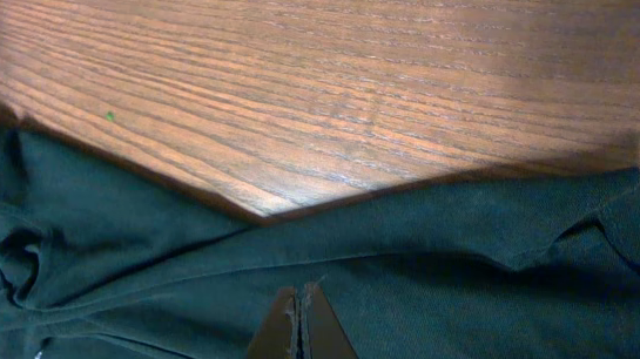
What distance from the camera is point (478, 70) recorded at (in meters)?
0.21

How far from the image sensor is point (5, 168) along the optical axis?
0.31 m

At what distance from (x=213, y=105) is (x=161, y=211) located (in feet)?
0.29

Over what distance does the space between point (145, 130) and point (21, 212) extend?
5.55 inches

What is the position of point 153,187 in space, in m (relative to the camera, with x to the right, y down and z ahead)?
(-0.123, 0.006, 0.274)

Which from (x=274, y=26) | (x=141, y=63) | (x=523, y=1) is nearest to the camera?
(x=523, y=1)

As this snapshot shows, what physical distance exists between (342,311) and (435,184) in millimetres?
93

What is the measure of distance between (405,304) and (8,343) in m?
0.34

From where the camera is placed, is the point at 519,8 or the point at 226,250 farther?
the point at 226,250

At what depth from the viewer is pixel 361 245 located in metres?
0.23

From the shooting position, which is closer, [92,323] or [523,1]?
[523,1]

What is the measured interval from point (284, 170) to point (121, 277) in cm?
15.3

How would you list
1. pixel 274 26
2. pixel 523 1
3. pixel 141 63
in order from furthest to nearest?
pixel 141 63 > pixel 274 26 > pixel 523 1

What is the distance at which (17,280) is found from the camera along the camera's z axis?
0.29 meters

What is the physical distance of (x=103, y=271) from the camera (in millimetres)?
283

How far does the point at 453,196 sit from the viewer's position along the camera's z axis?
0.21 m

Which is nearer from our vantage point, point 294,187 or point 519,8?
point 519,8

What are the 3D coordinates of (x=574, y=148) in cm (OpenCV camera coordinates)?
(12.9, -1.6, 19.9)

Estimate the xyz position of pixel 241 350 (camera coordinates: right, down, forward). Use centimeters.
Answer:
(-1.4, 3.0, 6.6)

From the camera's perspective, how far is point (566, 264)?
0.20 meters

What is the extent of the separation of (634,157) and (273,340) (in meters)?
0.21

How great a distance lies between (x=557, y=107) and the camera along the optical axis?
0.654ft

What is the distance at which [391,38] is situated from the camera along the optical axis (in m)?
0.22
